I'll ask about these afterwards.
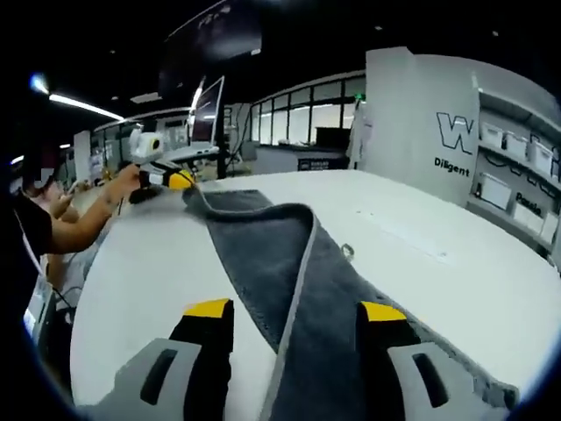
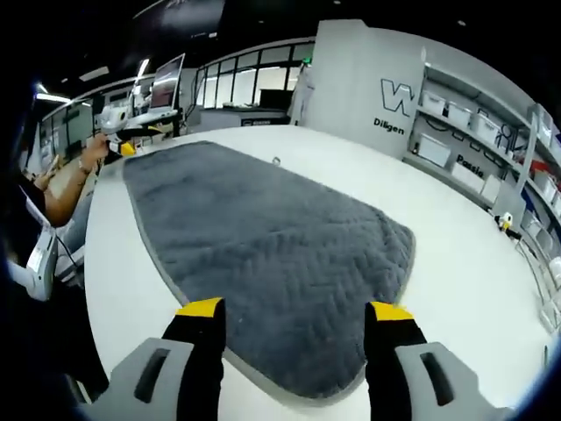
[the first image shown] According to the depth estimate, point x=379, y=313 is 83 millimetres from the camera.
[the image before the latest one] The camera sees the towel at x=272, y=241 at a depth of 289 millimetres.
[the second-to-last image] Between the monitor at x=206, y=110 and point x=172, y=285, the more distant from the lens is the monitor at x=206, y=110.
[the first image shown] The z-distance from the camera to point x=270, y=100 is 5415 millimetres.
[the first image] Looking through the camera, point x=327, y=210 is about 434 millimetres away.
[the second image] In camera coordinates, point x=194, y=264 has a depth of 178 millimetres.
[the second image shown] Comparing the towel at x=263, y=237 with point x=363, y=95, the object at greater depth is point x=363, y=95.
